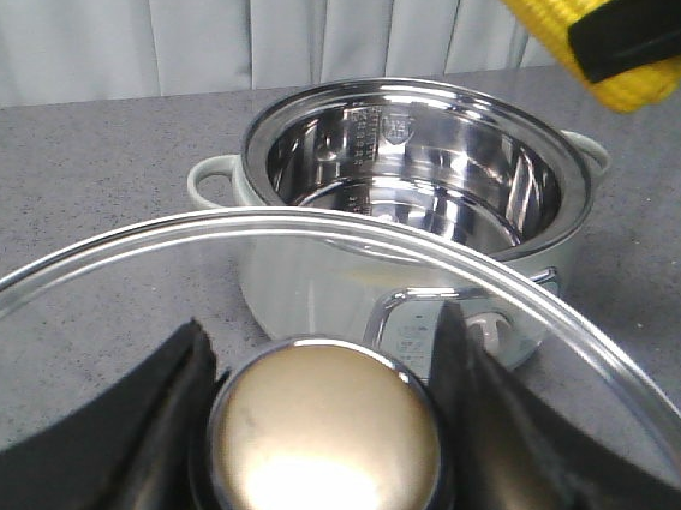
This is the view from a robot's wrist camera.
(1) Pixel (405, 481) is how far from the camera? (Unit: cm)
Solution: Around 9.0 centimeters.
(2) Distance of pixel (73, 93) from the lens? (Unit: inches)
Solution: It's roughly 27.4 inches from the lens.
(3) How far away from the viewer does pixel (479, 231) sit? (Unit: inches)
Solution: Looks like 18.2 inches.
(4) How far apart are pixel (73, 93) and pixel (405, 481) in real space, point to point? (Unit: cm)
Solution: About 72.5 centimeters apart.
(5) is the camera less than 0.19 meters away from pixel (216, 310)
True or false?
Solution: false
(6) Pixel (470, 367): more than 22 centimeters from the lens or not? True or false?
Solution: false
